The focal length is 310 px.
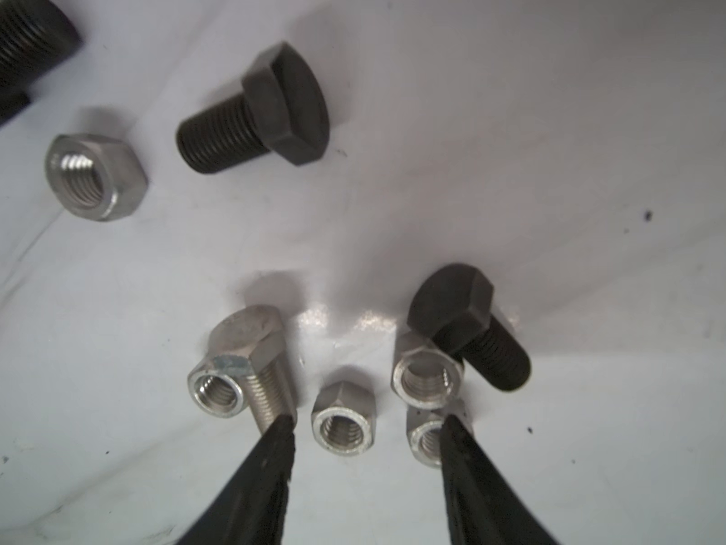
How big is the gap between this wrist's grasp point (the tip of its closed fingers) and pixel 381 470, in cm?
5.7

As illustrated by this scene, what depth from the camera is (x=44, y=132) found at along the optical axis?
104 mm

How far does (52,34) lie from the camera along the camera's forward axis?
82mm

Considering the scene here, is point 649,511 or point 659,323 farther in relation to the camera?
point 649,511

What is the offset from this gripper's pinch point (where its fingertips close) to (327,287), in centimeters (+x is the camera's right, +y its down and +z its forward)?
(-1.4, -4.3, 1.4)

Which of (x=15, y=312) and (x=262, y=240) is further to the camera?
(x=15, y=312)

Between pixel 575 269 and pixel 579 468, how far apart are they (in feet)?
0.268

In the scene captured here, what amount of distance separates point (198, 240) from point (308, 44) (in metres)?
0.071

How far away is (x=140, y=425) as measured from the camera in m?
0.152

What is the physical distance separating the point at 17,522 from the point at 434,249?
31.6cm

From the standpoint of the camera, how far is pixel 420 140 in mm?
88

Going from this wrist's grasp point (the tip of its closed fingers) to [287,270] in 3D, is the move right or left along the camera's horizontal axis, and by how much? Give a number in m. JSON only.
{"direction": "left", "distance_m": 0.028}

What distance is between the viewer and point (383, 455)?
13.7cm

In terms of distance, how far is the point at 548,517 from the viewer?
5.37 inches

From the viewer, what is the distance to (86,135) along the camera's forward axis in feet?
0.314

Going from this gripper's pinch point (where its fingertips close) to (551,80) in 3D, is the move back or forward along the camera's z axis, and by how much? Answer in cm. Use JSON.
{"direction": "back", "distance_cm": 1.8}

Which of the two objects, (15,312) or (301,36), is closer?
(301,36)

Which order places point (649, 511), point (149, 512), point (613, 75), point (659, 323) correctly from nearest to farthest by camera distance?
point (613, 75) < point (659, 323) < point (649, 511) < point (149, 512)

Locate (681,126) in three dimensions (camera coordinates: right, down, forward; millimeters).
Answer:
(84, -36, 78)

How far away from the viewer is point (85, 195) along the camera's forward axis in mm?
100

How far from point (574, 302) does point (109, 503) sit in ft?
0.847

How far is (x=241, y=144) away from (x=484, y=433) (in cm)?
13.1

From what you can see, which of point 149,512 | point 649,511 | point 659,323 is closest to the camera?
point 659,323

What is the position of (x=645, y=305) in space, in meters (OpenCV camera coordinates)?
(0.090, 0.010, 0.096)

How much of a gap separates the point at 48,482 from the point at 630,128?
31.3 centimetres

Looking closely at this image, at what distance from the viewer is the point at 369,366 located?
121mm

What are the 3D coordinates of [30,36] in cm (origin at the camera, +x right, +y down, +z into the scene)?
(-9.0, -6.0, 8.1)
